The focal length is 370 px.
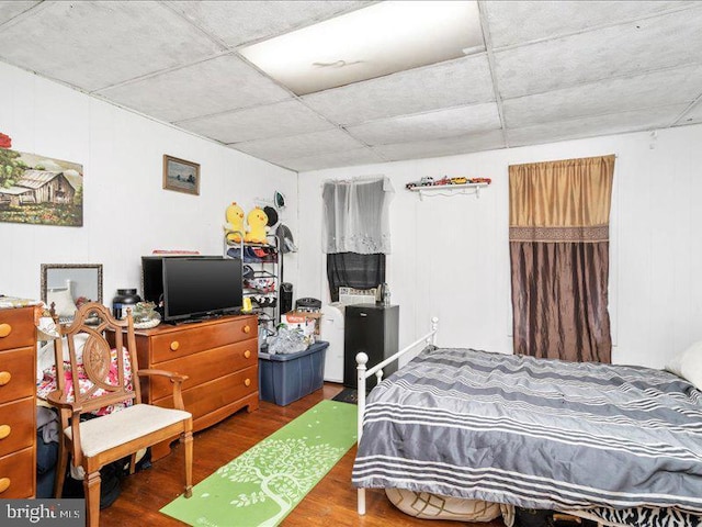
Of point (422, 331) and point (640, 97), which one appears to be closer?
point (640, 97)

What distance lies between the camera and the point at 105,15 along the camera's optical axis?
1.74 m

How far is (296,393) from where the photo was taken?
3.70 m

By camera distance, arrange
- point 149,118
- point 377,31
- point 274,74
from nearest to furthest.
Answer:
point 377,31 < point 274,74 < point 149,118

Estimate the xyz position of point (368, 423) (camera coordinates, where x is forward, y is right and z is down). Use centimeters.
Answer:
(194, 9, 83)

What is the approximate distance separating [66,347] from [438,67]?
283cm

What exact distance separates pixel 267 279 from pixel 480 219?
7.75 feet

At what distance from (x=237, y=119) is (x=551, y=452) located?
3.02m

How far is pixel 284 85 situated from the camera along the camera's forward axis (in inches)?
97.0

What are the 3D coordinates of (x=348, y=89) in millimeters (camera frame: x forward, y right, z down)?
(2502, -18, -1162)

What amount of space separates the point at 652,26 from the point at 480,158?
207 centimetres

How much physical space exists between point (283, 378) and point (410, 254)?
1893mm

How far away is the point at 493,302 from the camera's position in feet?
12.5

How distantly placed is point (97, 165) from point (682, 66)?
3813 millimetres

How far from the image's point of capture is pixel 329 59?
2.15m

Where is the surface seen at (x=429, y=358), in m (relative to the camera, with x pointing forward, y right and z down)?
(2.90, 0.61, 0.74)

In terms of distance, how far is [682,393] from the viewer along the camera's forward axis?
2137 millimetres

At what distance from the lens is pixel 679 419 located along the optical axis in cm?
178

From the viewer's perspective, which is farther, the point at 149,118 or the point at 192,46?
the point at 149,118

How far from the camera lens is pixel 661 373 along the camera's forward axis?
100 inches

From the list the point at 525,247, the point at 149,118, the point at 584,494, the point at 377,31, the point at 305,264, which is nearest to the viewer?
the point at 584,494

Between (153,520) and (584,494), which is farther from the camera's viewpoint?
(153,520)

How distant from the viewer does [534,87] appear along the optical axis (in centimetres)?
246
